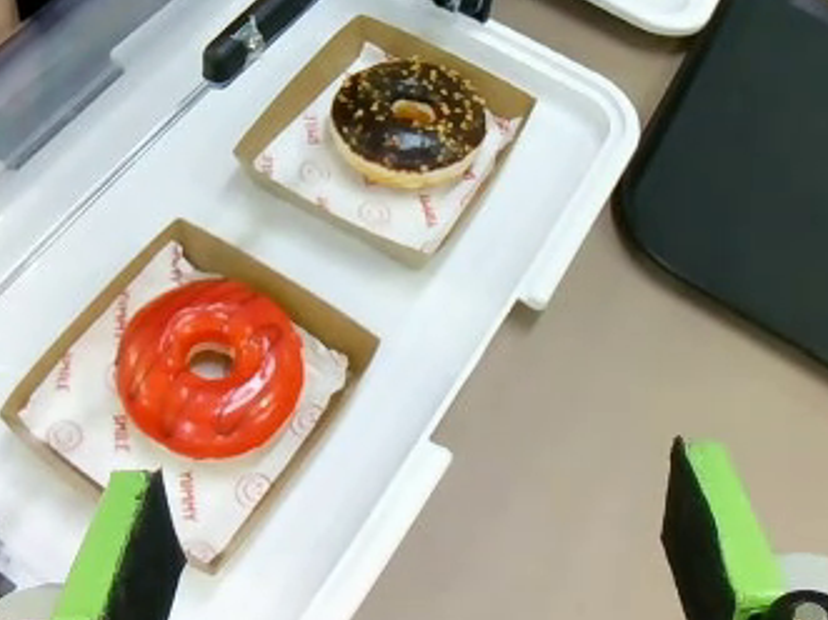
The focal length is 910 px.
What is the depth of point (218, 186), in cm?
52.7
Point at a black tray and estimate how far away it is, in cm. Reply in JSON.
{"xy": [809, 173], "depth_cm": 58.5}
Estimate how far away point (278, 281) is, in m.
0.457
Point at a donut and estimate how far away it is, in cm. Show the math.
Location: (203, 416)
Opposite edges: (128, 412), (293, 329)
Size in the image = √((293 - 128)² + (412 - 329)²) = 185 px
Physical size ≈ 8.9 cm
Distance = focal length × physical size / size in the image = 910 × 8.9 / 185 = 43.8 cm
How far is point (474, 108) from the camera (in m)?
0.545
